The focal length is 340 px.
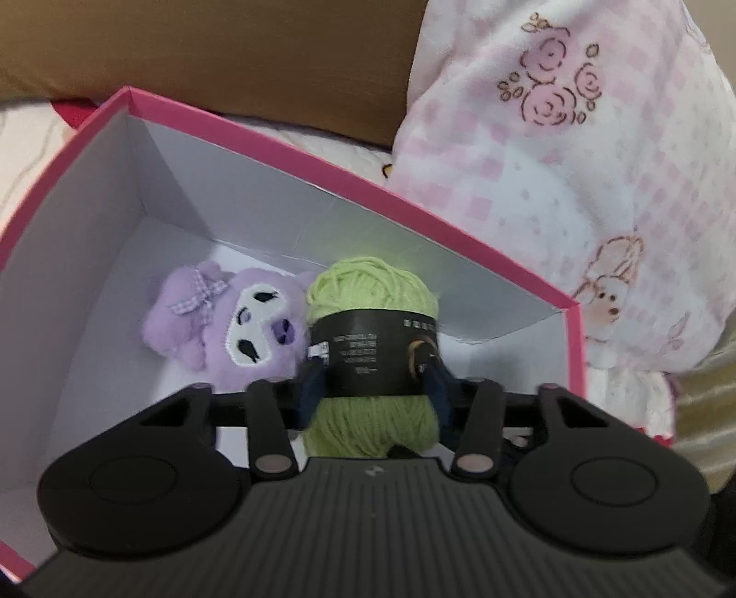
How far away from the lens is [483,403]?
0.09m

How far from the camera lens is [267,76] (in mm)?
209

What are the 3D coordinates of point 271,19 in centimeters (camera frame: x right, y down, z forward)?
(-6.6, -17.5, 17.0)

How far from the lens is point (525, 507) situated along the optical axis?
46 millimetres

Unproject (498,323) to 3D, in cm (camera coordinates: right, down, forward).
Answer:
(9.0, 2.8, 23.1)

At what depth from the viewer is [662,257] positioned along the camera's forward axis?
0.834ft

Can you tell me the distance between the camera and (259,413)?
0.08 meters

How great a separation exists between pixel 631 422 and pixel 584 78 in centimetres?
41.0

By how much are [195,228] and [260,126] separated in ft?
0.37

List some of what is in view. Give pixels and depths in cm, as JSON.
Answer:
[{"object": "pink box", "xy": [285, 152], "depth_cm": 13.7}, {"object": "pink-and-white fleece blanket", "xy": [598, 161], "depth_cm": 18.9}, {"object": "green yarn ball", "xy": [368, 285], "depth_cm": 18.1}, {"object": "purple plush toy", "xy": [230, 322], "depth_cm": 16.7}]

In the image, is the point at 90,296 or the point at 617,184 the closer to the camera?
the point at 90,296

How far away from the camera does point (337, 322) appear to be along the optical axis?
0.556 ft

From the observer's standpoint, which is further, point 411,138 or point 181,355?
point 411,138

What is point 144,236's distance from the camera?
0.19 metres

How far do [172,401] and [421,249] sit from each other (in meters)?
0.14

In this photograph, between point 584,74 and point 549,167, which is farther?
point 549,167

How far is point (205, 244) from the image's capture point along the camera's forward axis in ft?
0.69

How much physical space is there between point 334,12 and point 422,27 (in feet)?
0.19
